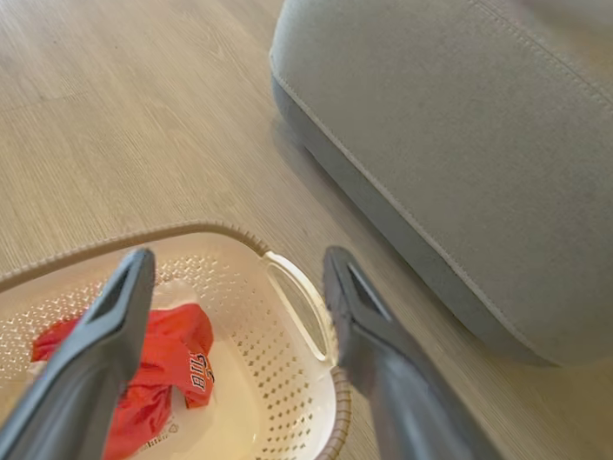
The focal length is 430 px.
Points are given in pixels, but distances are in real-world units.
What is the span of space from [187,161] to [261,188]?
11.9 centimetres

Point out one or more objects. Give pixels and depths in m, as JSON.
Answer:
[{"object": "grey seat", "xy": [550, 133], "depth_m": 0.406}]

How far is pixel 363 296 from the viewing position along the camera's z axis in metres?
0.090

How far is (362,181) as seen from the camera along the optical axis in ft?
1.910

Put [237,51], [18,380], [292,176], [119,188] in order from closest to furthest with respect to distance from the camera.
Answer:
1. [18,380]
2. [119,188]
3. [292,176]
4. [237,51]

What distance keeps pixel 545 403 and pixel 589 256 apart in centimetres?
30.4

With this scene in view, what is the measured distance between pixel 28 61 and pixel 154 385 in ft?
1.874

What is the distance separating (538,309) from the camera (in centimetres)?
47.7

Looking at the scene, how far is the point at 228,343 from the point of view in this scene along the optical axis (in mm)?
482

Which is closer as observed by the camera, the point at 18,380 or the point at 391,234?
the point at 18,380

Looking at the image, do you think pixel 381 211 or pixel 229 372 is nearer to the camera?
pixel 229 372

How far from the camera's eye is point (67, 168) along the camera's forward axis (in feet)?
1.777

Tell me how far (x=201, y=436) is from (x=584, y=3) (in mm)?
577

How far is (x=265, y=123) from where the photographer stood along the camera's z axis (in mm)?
728

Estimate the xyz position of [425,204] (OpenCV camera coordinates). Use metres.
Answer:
(0.138, -0.031, 0.521)

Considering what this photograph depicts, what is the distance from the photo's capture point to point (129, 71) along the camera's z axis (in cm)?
67.9

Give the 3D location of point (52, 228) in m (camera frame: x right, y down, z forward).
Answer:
(-0.315, -0.002, 0.493)

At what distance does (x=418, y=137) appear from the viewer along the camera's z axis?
0.491 m
